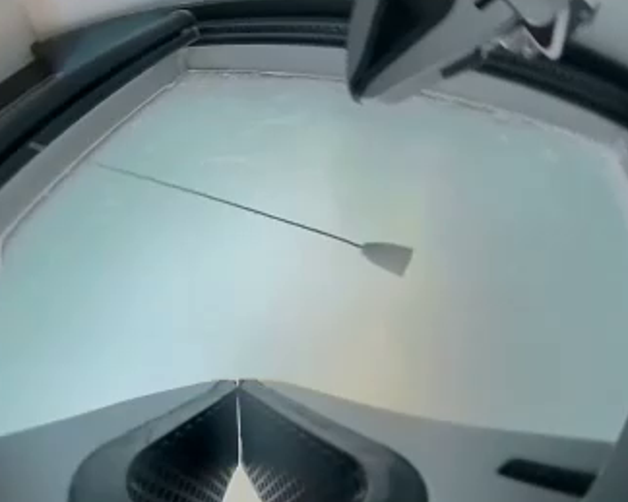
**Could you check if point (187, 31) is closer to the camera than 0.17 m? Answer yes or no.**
No.

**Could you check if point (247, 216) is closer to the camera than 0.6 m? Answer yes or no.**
Yes.

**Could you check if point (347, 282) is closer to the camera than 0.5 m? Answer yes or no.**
Yes.

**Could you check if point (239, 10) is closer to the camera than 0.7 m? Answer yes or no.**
Yes.

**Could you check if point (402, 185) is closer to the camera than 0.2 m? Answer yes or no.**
No.

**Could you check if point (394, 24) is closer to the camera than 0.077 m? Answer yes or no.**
No.

